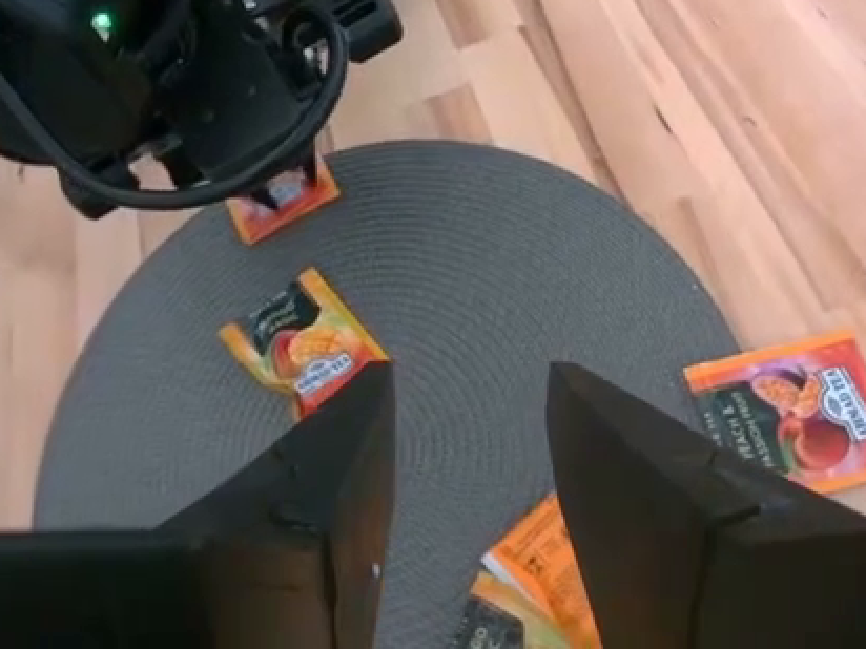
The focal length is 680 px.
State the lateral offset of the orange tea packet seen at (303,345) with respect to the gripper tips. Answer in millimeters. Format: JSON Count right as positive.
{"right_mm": -68}
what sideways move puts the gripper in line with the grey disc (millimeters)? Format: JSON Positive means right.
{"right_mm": 33}
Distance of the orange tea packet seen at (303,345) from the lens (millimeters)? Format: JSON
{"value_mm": 361}
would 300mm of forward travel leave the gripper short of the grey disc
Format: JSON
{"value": false}
